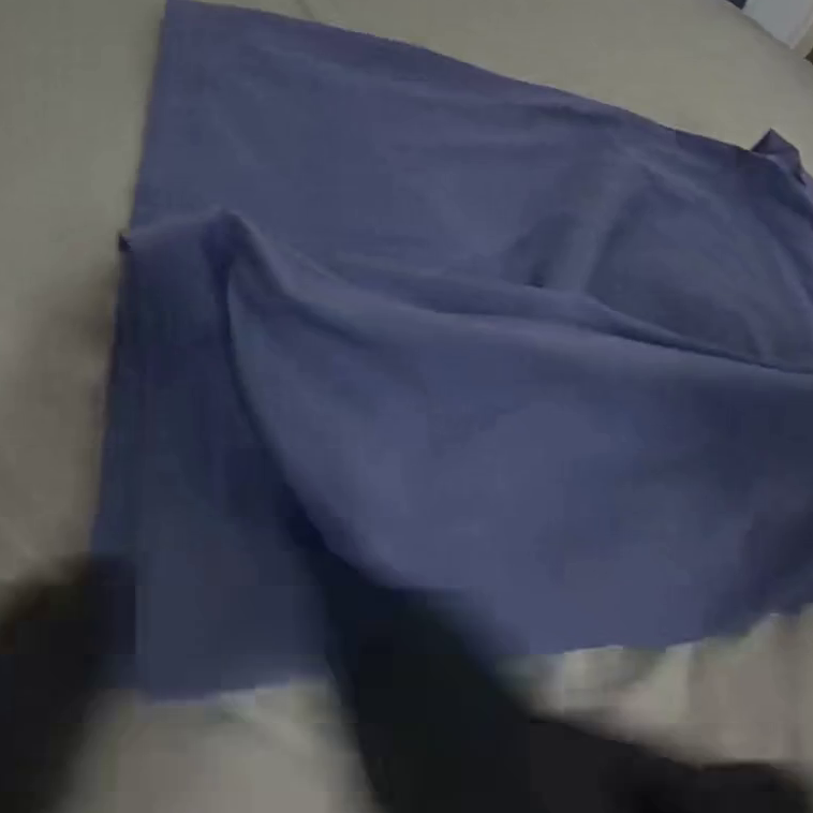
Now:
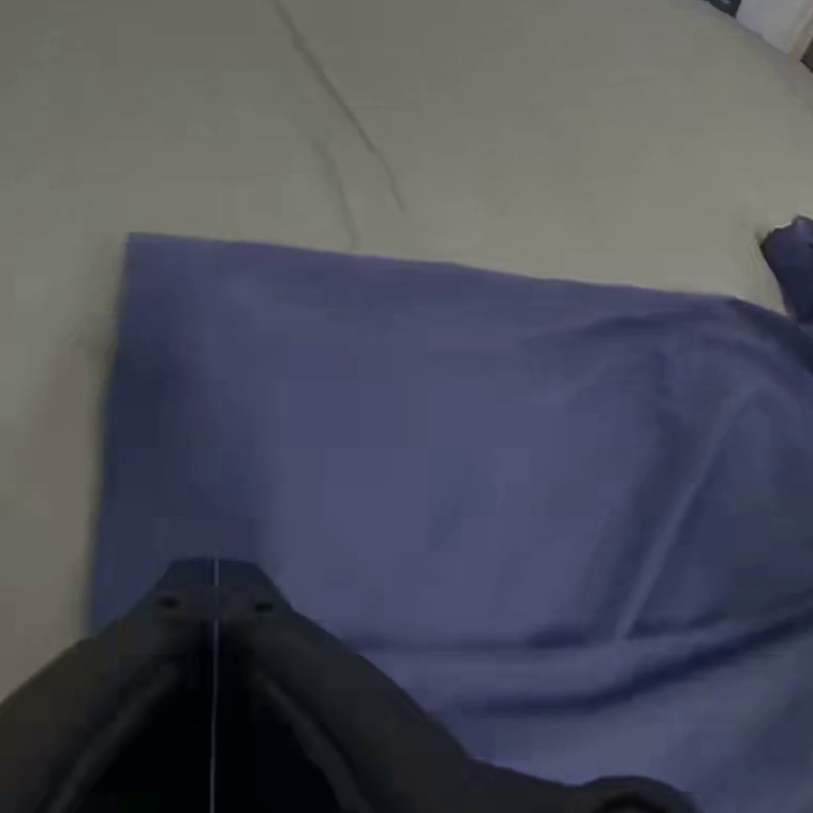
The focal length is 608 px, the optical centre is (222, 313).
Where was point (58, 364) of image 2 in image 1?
[22, 319]
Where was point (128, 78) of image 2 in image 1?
[115, 19]
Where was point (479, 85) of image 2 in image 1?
[490, 48]
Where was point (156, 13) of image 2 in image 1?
out of view
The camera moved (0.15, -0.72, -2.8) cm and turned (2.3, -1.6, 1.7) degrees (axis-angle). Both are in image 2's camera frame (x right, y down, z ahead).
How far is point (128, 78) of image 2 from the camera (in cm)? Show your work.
Match in image 1: (115, 19)
Lens distortion: too large to triangulate
Depth by eye ~ 32.8 cm
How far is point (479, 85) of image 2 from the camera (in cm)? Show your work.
Match in image 1: (490, 48)
Lens distortion: too large to triangulate
Depth by eye ~ 39.2 cm
